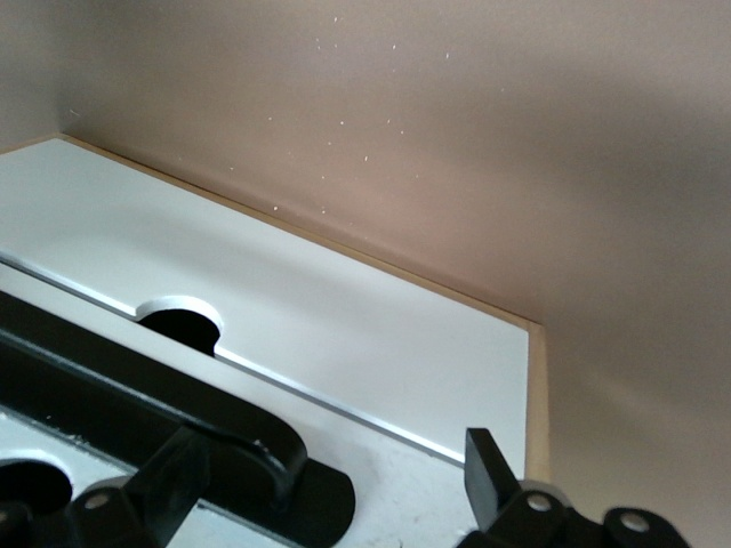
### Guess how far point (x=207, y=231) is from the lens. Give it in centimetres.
Depth: 25 centimeters.

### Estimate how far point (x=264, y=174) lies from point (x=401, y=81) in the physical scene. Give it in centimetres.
Roughly 10 centimeters.

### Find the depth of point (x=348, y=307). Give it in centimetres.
Somewhere near 23 centimeters.

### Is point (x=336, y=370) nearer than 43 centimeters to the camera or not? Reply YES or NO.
YES

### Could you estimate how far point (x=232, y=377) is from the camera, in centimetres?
The camera is 18 centimeters from point (x=232, y=377).

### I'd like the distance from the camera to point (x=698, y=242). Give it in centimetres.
Estimated at 21 centimeters.

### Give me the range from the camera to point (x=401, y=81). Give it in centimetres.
Its depth is about 21 centimeters.

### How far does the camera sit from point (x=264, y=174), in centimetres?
I'd say 26 centimeters.

